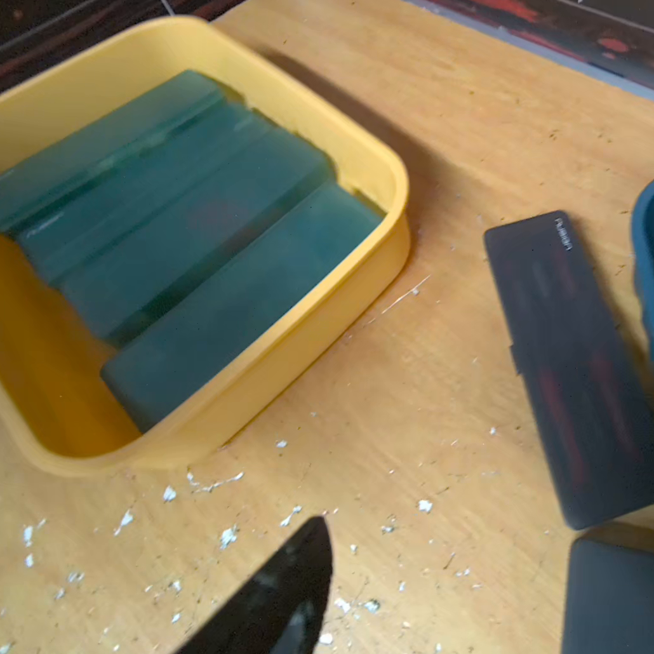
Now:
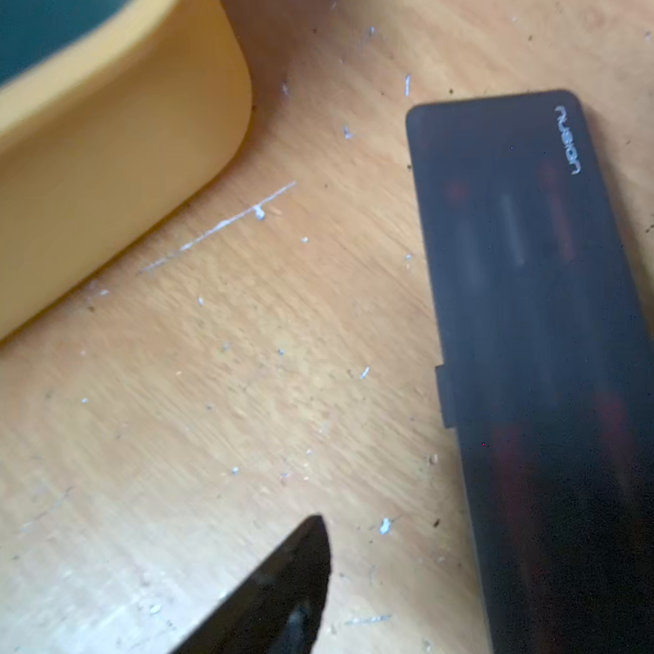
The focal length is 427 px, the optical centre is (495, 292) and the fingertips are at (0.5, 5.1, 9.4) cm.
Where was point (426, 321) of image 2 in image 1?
[502, 332]
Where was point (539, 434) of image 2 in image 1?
[563, 374]
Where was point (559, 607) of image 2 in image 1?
[583, 457]
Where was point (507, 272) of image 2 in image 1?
[539, 301]
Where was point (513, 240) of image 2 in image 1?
[541, 286]
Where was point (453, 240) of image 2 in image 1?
[512, 289]
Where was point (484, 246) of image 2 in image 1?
[527, 290]
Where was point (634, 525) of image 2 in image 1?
[617, 415]
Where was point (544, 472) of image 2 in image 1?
[568, 392]
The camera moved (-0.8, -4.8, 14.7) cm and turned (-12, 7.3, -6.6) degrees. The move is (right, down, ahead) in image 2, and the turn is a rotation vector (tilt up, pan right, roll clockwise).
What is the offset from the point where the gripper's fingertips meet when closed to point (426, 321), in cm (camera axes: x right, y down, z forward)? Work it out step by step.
In image 1: (502, 332)
Lens distortion: small
Without the rotation = (502, 332) rotated by (12, -7.3, 6.6) degrees = (448, 240)
Parallax in y = 240 − 321 = -81 px
Pixels from centre = 240 − 292 = -52 px
Depth = (focal length × move down − pixels from centre × move ahead) ÷ parallax = (427 × (-4.8) − (-52) × 14.7) ÷ (-81) = (-2049.6 − (-764.4)) ÷ (-81) = -1285.2 ÷ (-81) = 15.9 cm
Right of the camera = (x − centre x) × depth ÷ focal length = (426 − 495) × 15.9 ÷ 427 = -2.6 cm
Down from the camera = (y − centre y) × depth ÷ focal length = (321 − 292) × 15.9 ÷ 427 = 1.1 cm
From the fingertips = (right, down, depth) − fingertips = (-2.6, 1.1, 15.9) − (0.5, 5.1, 9.4) = (-3.1, -4.0, 6.5) cm
Would the fingertips close on that exact spot? no
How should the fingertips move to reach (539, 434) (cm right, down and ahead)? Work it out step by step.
In image 1: (563, 374)
Lens distortion: small
Without the rotation = (563, 374) rotated by (12, -7.3, 6.6) degrees = (503, 287)
Parallax in y = 287 − 434 = -147 px
Pixels from centre = 287 − 292 = -5 px
Depth = (focal length × move down − pixels from centre × move ahead) ÷ parallax = (427 × (-4.8) − (-5) × 14.7) ÷ (-147) = (-2049.6 − (-73.5)) ÷ (-147) = -1976.1 ÷ (-147) = 13.4 cm
Right of the camera ≈ 1.4 cm
Down from the camera ≈ 4.2 cm
From the fingertips = (right, down, depth) − fingertips = (1.4, 4.2, 13.4) − (0.5, 5.1, 9.4) = (0.9, -0.9, 4.0) cm
Would the fingertips close on that exact spot? no
